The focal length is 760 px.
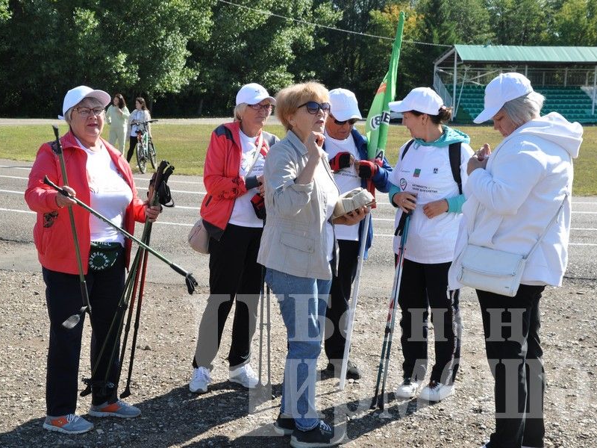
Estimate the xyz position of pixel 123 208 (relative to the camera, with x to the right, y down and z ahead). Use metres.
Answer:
(-1.05, -0.09, 4.58)

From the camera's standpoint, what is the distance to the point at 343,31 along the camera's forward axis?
66819 mm

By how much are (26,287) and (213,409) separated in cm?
350

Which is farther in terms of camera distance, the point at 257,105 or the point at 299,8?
the point at 299,8

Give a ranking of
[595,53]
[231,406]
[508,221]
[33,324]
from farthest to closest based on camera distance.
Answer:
[595,53]
[33,324]
[231,406]
[508,221]

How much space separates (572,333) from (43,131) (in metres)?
26.2

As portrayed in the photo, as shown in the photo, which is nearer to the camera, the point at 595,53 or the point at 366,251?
the point at 366,251

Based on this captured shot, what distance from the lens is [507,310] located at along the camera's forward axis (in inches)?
156

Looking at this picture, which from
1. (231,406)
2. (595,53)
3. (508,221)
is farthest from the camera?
(595,53)

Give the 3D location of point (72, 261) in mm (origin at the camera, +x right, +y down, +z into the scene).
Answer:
(-1267, 211, 4259)

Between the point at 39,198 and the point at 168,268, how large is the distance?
4474mm

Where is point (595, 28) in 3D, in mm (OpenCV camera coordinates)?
(29121, -19183, 73723)

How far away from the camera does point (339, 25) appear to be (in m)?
70.9

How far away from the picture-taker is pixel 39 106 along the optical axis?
45225 mm

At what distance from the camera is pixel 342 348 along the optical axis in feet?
17.9

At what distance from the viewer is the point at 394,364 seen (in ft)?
18.5

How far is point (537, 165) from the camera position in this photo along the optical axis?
147 inches

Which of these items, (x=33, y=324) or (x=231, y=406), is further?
(x=33, y=324)

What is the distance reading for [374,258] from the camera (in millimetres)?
9252

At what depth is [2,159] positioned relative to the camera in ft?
62.9

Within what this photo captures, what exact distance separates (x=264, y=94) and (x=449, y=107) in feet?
4.10

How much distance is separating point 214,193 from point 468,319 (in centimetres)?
286

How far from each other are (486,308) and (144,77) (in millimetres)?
43329
